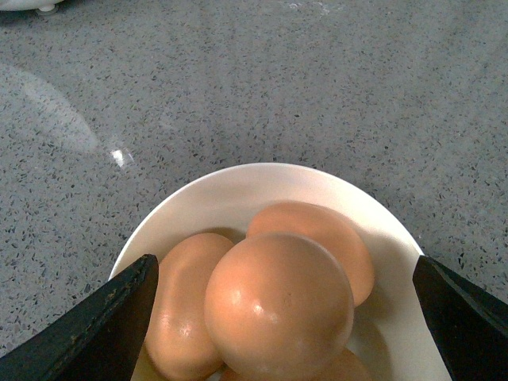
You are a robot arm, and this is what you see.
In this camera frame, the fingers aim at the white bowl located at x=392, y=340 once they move down.
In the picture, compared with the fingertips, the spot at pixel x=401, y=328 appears lower.
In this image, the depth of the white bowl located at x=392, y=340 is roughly 12 cm.
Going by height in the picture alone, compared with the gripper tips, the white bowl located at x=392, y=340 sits lower.
